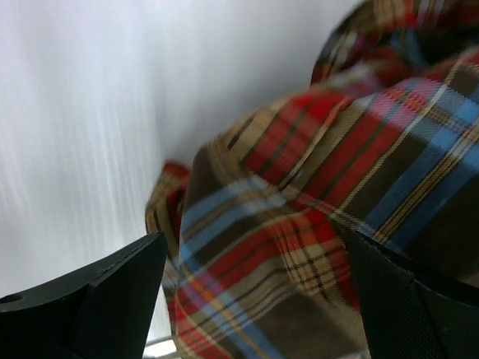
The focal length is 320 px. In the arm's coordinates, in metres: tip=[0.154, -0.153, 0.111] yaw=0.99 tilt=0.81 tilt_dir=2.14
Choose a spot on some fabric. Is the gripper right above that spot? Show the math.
Fabric: at (383, 168)
Spot straight below the gripper: (253, 239)
Offset right in the picture ≈ 0.047 m
Offset up in the picture ≈ 0.033 m
Picture right, in the arm's axes = (cos(yaw), sin(yaw)) = (cos(0.99), sin(0.99)) = (0.549, 0.836)
Picture up, in the arm's axes = (-sin(yaw), cos(yaw)) = (-0.836, 0.549)
Move = offset right × picture right + offset up × picture up = 0.047 × (0.549, 0.836) + 0.033 × (-0.836, 0.549) = (-0.002, 0.057) m
Target = tip + move = (0.154, -0.153) + (-0.002, 0.057) = (0.152, -0.096) m
Length of the move = √((-0.002)² + 0.057²) = 0.057 m
Lined up (within 0.02 m)? 0.057 ≥ 0.02, so no
